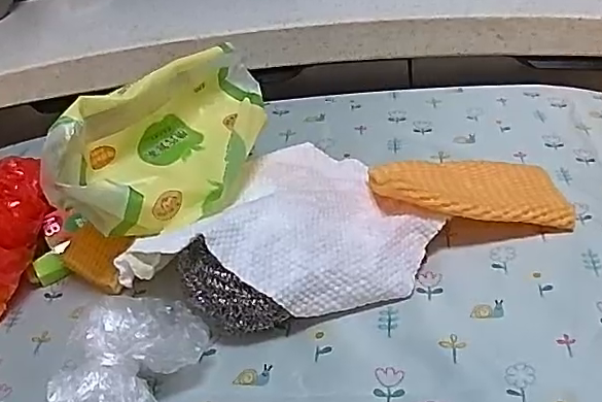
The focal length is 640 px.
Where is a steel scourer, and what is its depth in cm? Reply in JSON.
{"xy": [227, 298], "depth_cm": 33.8}
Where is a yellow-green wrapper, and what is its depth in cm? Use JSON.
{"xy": [149, 156], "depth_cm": 39.5}
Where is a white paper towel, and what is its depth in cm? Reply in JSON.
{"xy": [319, 242], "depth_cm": 35.6}
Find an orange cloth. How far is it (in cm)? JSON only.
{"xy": [469, 195], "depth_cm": 39.3}
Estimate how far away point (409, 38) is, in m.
0.560
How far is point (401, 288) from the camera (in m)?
0.364
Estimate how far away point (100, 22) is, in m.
0.667
